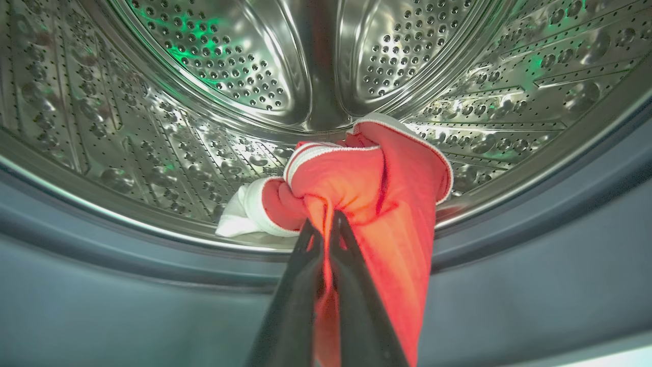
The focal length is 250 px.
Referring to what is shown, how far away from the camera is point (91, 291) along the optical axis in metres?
0.126

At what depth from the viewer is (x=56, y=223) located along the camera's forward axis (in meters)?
0.131

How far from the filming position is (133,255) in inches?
6.00

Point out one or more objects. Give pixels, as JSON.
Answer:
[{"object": "gasket", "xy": [509, 265]}, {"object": "red garment", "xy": [387, 174]}, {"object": "drum", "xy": [204, 76]}]

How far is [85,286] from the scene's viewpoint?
0.125m

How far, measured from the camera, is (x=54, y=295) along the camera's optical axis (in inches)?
4.43

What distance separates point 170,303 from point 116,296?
28 mm

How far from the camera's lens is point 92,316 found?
12.0 cm

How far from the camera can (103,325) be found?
120 mm

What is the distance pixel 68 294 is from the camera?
117mm

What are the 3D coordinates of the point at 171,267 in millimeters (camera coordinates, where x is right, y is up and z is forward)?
(-102, -58, 160)

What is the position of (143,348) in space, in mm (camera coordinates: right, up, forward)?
(-95, -87, 123)
